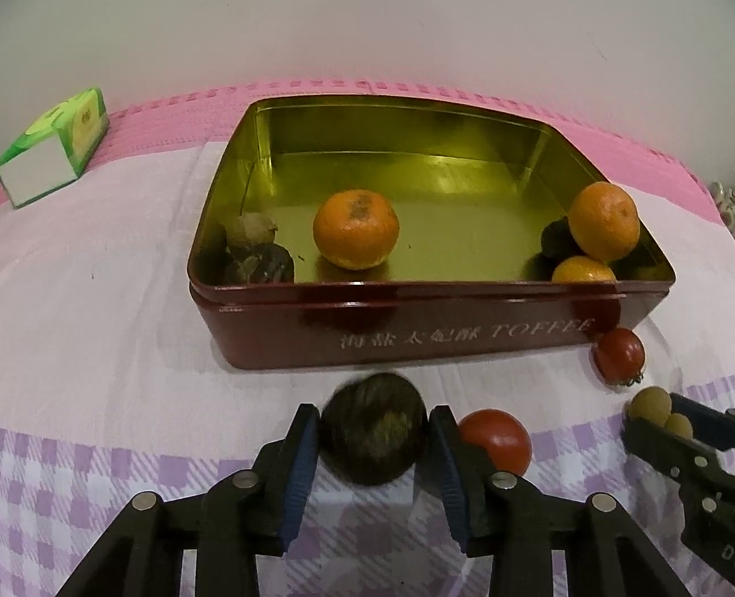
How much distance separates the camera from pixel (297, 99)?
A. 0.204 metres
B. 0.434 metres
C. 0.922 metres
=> A
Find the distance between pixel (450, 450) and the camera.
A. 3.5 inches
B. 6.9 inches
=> A
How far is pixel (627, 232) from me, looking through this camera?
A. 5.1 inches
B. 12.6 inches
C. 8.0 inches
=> A
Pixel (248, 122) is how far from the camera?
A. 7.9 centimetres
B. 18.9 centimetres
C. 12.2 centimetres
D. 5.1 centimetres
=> B
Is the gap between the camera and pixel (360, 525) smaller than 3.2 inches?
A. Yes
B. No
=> B
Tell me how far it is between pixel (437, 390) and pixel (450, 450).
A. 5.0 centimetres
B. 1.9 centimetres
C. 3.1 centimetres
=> A
